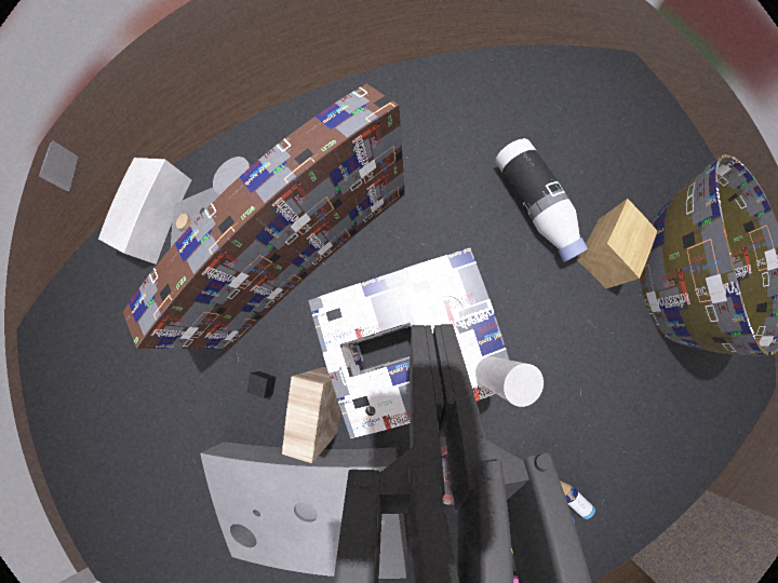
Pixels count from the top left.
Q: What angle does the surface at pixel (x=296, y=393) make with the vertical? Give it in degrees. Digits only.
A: 90
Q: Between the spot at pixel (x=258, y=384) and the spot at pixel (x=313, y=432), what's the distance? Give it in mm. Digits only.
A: 103
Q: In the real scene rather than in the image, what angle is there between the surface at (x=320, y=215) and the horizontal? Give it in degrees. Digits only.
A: 90
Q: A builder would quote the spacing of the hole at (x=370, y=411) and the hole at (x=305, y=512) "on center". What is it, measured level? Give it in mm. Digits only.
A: 137
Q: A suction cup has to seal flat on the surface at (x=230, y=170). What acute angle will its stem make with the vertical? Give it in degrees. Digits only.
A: 0
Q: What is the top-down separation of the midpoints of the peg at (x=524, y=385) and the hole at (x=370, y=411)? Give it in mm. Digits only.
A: 91
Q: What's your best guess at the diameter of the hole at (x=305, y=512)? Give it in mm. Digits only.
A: 24
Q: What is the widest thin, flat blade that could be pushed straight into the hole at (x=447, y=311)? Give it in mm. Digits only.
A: 24
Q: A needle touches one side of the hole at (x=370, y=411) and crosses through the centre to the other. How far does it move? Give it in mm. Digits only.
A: 8
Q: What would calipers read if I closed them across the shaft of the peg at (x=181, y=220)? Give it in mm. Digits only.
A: 20
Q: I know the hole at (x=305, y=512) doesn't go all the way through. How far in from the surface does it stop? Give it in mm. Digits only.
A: 5
